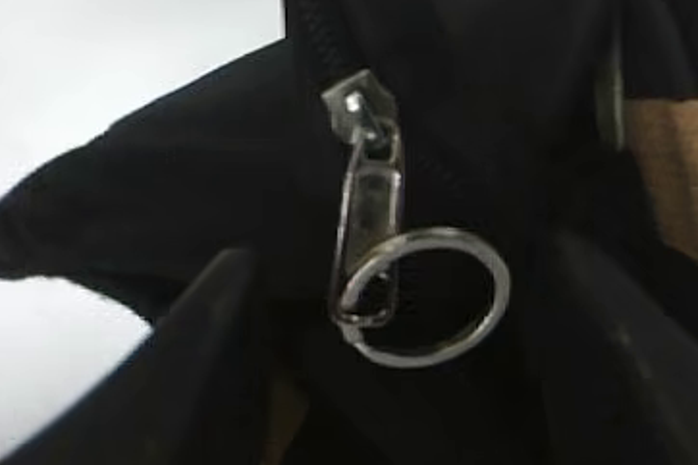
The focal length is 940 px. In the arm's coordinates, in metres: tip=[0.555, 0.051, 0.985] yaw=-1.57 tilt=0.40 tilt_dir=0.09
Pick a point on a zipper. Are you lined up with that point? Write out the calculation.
Zipper: at (378, 230)
Going straight down, the gripper lands at: (415, 289)
Offset right in the image ~ -0.005 m
Offset up in the image ~ 0.010 m
Image right, in the arm's axes = (cos(yaw), sin(yaw)) = (cos(-1.57), sin(-1.57)) = (0.001, -1.000)
Image up, in the arm's axes = (-sin(yaw), cos(yaw)) = (1.000, 0.001)
Move = offset right * image right + offset up * image up = -0.005 * (0.001, -1.000) + 0.010 * (1.000, 0.001) = (0.010, 0.005) m
Goal = tip + move = (0.555, 0.051) + (0.010, 0.005) = (0.565, 0.056) m
Length of the move = sqrt(0.010**2 + 0.005**2) = 0.011 m
Lined up (within 0.02 m)? 0.011 < 0.02, so yes
